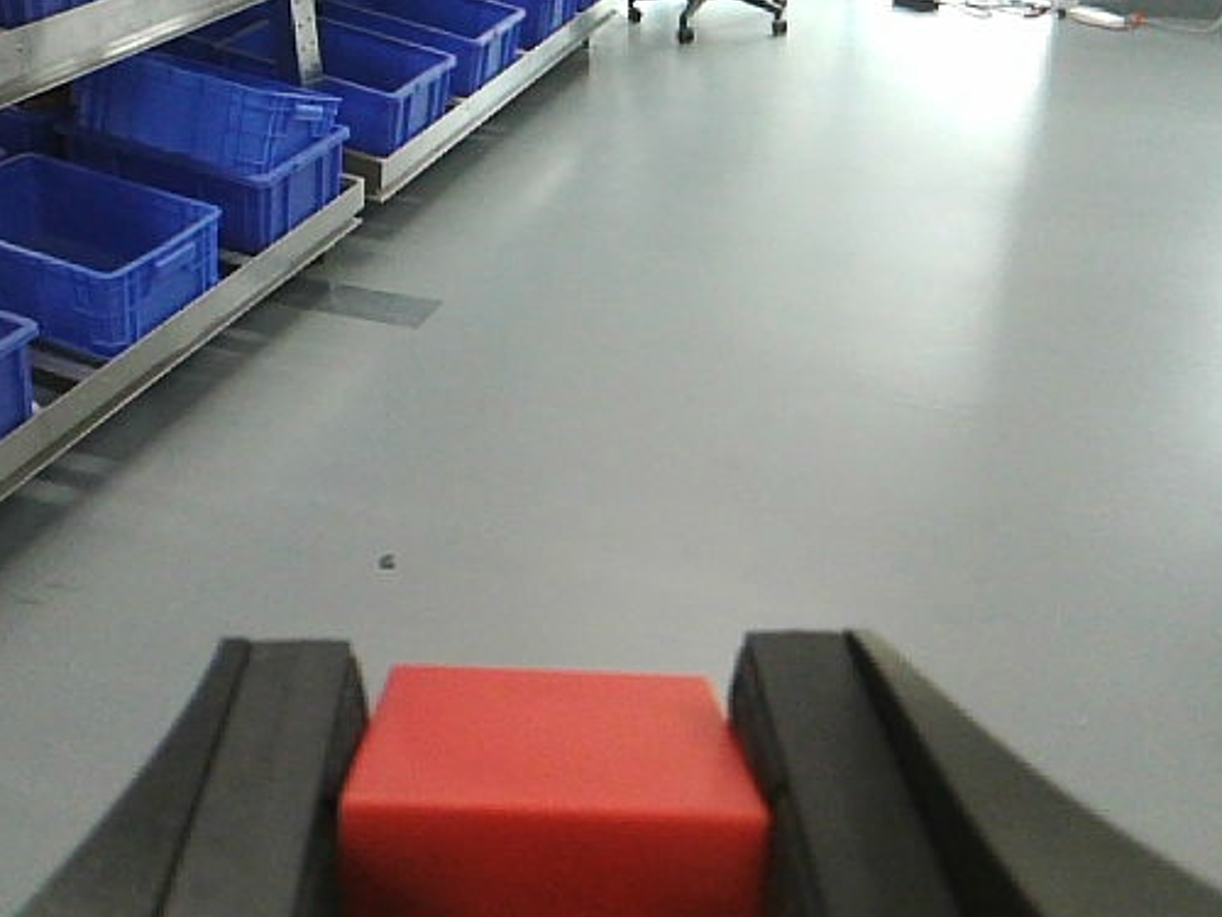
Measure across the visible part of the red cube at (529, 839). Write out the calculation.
Physical size ≈ 3.4 cm
Endpoints: (338, 839), (768, 839)
Size in the image = 768 - 338 = 430 px
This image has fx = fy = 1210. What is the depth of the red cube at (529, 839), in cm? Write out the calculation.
Depth = focal length * physical size / size in the image = 1210 * 3.4 / 430 = 9.6 cm
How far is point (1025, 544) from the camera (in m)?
1.794
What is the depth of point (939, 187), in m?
3.001
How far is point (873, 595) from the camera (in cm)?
171.4
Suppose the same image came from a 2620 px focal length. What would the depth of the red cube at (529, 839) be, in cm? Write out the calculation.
Depth = focal length * physical size / size in the image = 2620 * 3.4 / 430 = 20.7 cm
